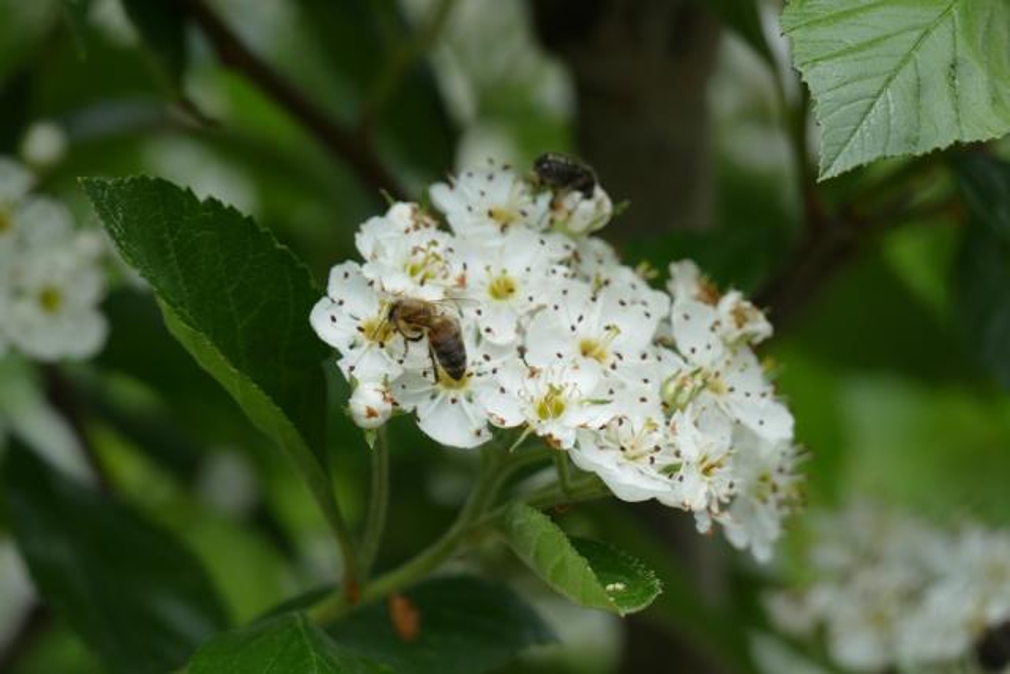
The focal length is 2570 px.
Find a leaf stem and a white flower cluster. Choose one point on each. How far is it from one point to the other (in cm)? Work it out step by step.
Leaf stem: pixel (439, 546), depth ≈ 34.5 cm
White flower cluster: pixel (562, 348), depth ≈ 33.1 cm
Offset in the image plane ≈ 3.1 cm
Depth offset = 34.5 - 33.1 = 1.4 cm
Straight-line distance = sqrt(offset in the image plane^2 + depth offset^2) = sqrt(3.1^2 + 1.4^2) = 3.4 cm
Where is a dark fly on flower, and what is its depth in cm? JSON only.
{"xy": [565, 172], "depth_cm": 35.4}
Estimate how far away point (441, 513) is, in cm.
50.3
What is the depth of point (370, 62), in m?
0.503
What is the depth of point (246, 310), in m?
0.336
